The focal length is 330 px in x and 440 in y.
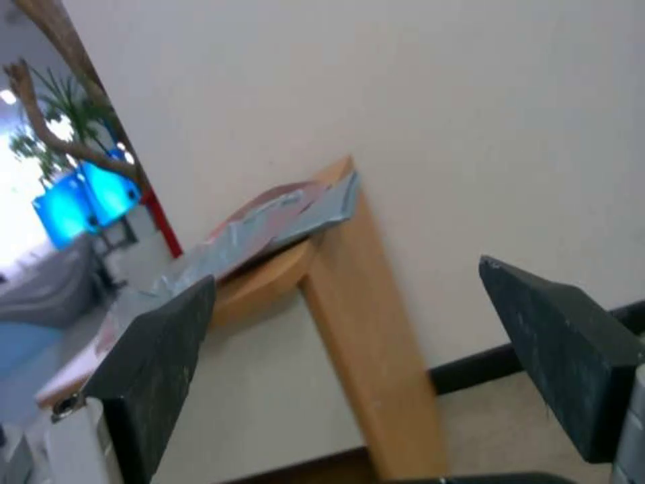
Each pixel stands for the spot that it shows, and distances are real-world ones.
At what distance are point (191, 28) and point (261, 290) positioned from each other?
483 mm

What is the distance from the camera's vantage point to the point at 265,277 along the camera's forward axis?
0.29 metres

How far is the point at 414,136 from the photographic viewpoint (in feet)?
1.89

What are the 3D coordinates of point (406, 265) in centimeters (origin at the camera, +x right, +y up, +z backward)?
(16.5, -3.1, -65.1)

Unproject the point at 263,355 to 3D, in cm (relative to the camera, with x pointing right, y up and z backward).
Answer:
(-6.0, -8.3, -32.7)

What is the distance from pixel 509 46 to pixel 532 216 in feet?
0.73

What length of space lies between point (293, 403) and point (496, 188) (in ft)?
1.50

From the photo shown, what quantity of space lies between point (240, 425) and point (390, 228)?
15.30 inches

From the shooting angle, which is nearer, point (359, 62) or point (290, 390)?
point (290, 390)

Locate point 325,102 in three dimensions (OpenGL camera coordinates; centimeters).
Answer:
(0.5, 19.1, -58.4)

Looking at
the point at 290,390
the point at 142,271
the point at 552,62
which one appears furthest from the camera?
the point at 142,271

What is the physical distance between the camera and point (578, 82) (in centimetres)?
50.7

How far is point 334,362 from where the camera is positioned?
1.026 ft

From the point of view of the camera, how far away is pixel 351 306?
1.217ft

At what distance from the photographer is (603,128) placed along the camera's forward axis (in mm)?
520

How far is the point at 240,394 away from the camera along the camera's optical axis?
0.35 metres

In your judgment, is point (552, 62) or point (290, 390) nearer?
point (290, 390)

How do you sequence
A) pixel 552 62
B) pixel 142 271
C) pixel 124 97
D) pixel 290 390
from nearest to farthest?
pixel 290 390 < pixel 552 62 < pixel 124 97 < pixel 142 271

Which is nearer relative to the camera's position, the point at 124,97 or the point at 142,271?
the point at 124,97

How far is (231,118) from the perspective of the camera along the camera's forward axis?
2.048ft

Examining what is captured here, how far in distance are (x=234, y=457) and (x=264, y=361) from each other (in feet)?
0.42

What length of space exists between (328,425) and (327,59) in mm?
440

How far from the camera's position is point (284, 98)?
59.5 centimetres
